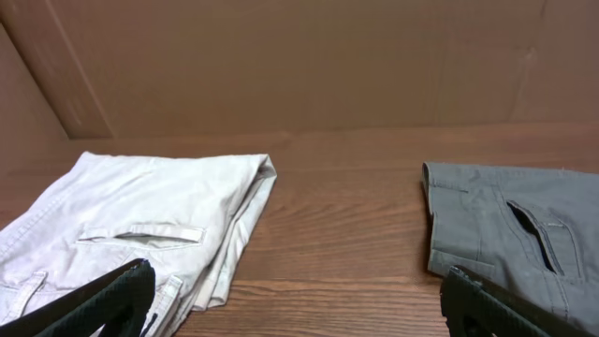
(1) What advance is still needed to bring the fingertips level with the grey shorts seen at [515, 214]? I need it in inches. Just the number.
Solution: 8
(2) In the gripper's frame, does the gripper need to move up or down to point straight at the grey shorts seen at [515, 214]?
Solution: down
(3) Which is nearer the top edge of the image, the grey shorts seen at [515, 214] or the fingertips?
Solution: the grey shorts seen at [515, 214]
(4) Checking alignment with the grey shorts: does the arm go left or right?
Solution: right
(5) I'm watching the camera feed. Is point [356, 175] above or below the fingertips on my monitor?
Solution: above
